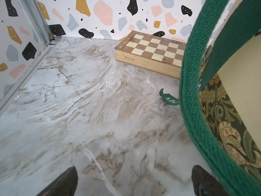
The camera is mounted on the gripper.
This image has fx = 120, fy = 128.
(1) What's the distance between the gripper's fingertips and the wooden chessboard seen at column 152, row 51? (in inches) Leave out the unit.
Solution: 10.3
